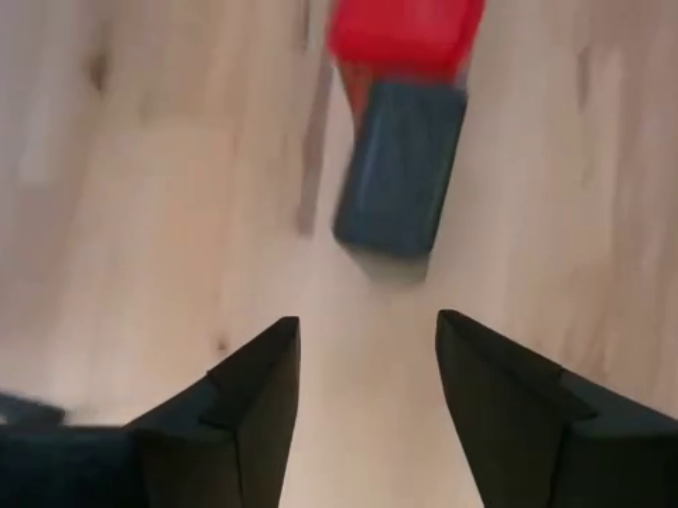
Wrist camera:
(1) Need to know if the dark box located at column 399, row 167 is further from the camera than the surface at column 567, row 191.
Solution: nope
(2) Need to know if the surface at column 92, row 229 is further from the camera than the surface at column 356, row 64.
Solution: yep
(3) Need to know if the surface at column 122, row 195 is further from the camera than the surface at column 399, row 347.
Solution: yep
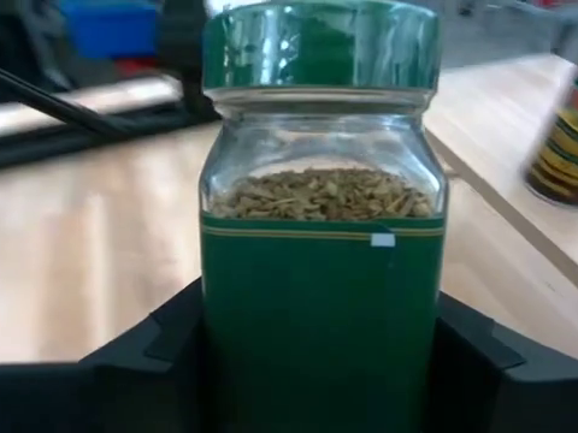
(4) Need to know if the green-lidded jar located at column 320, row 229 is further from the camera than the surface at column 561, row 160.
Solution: nope
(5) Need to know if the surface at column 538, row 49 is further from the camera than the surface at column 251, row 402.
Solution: yep
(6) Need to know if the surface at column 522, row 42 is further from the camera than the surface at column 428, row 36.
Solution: yep
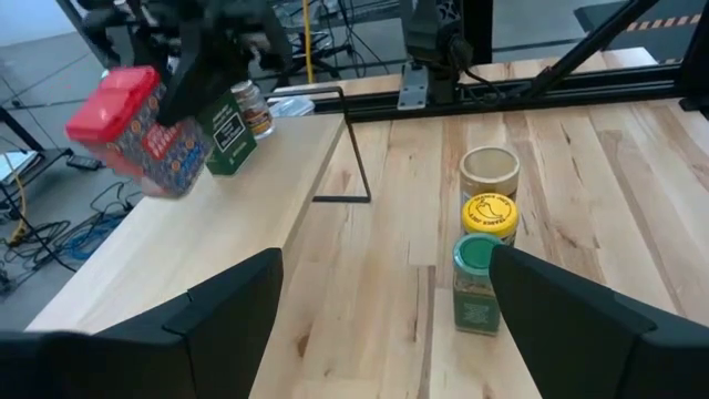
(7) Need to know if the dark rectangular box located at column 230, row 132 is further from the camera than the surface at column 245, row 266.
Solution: yep
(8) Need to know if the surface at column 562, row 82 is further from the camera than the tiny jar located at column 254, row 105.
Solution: yep
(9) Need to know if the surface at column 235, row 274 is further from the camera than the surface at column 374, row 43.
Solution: nope
